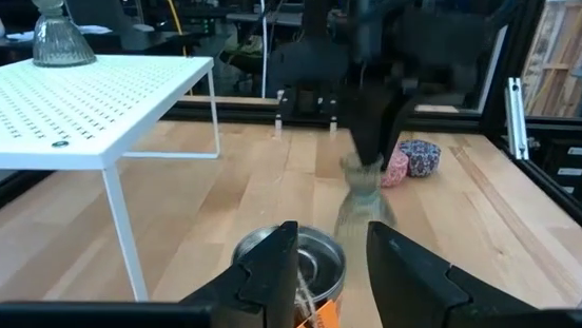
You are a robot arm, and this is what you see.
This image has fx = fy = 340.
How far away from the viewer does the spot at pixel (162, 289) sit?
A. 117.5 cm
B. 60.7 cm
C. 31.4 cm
C.

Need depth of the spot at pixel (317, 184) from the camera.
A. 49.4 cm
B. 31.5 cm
A.

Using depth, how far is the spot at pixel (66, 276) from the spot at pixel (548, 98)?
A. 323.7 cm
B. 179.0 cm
A.

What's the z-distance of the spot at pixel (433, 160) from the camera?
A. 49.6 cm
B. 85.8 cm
A.

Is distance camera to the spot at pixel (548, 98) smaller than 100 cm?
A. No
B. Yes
A.

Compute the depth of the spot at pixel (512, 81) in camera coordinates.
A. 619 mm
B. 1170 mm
A.

